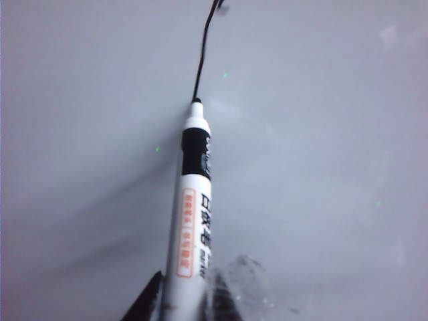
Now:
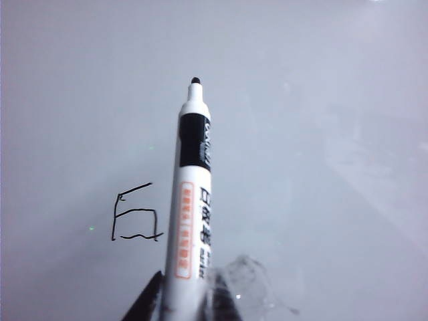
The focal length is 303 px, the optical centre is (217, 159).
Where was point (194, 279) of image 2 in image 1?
moved
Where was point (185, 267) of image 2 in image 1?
moved
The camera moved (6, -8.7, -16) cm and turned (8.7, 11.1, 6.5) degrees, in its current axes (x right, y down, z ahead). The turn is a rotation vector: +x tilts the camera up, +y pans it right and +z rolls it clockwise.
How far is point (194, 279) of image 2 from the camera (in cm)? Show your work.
Match in image 1: it moved, so can't triangulate
Depth by eye ≈ 8.8 cm
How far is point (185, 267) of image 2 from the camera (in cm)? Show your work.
Match in image 1: it moved, so can't triangulate
Depth by eye ≈ 9.0 cm
